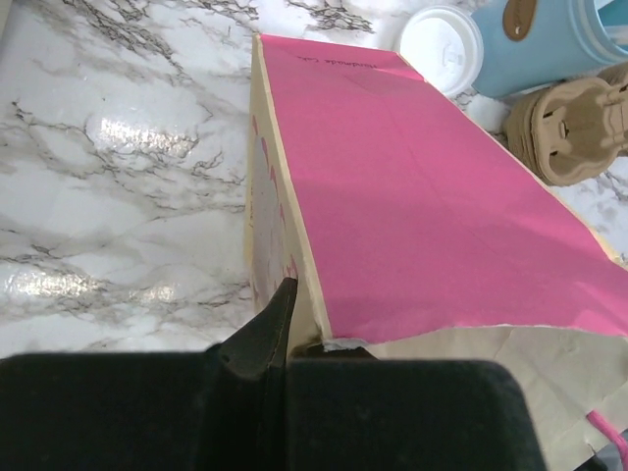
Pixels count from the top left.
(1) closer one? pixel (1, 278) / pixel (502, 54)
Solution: pixel (1, 278)
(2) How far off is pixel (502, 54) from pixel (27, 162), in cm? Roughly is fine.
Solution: 46 cm
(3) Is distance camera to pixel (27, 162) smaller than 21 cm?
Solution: no
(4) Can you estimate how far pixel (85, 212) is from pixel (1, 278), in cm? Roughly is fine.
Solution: 9 cm
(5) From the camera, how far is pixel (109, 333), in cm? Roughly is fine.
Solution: 36 cm
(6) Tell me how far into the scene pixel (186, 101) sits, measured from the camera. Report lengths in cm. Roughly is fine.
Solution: 36 cm
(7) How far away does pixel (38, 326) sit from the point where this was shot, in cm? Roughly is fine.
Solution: 34 cm
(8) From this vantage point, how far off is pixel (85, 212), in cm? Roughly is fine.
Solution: 34 cm
